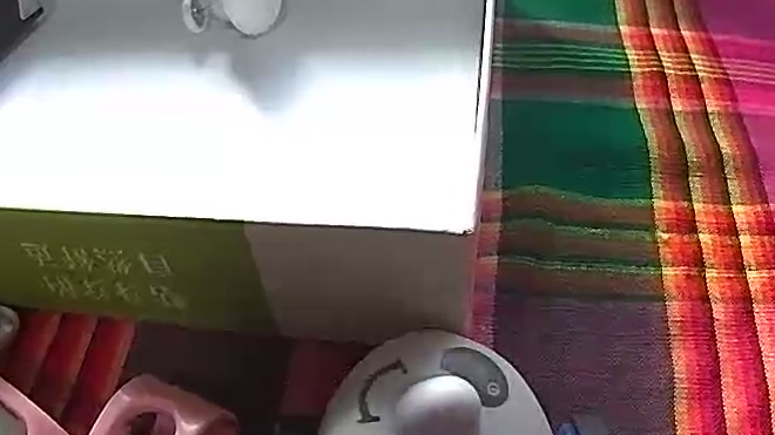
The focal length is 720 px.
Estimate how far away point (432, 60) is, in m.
0.197
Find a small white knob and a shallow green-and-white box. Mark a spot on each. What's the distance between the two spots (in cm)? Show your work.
Small white knob: pixel (436, 417), depth ≈ 10.3 cm
Shallow green-and-white box: pixel (148, 169), depth ≈ 17.4 cm
Gap in the image plane ≈ 8.6 cm
Depth gap = 17.4 − 10.3 = 7.1 cm
Distance = √(gap in the image plane² + depth gap²) = √(8.6² + 7.1²) = 11.2 cm
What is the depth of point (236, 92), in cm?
19.1
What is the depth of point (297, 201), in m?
0.165
